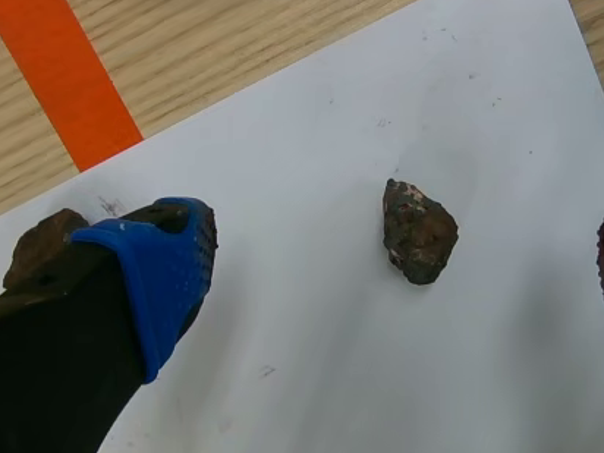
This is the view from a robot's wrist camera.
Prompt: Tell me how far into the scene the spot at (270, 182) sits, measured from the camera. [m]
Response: Its depth is about 0.160 m.

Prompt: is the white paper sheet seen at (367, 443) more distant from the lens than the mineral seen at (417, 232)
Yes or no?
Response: yes

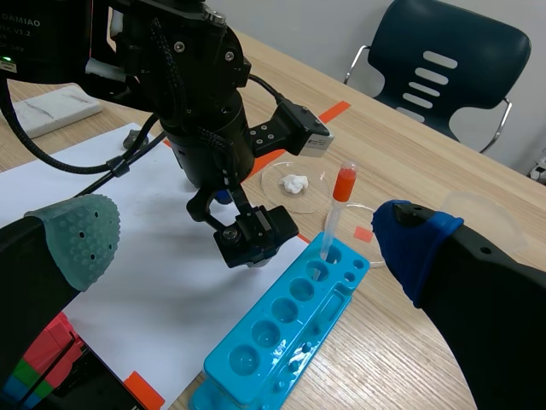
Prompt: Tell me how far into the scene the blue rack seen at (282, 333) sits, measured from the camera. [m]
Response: Its depth is about 0.221 m.

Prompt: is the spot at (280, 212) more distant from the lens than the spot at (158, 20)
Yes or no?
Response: yes

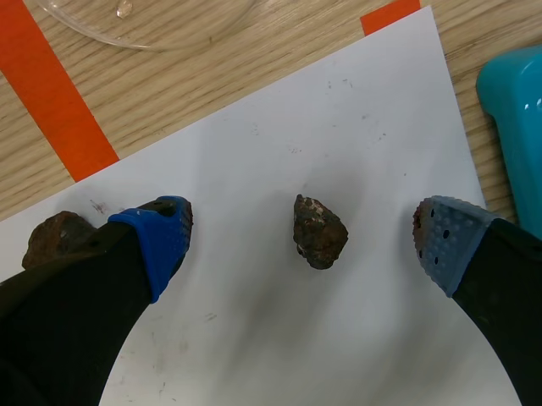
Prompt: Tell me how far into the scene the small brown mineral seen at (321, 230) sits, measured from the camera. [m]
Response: Its depth is about 0.111 m.

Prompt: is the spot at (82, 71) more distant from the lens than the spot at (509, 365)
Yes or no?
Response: yes

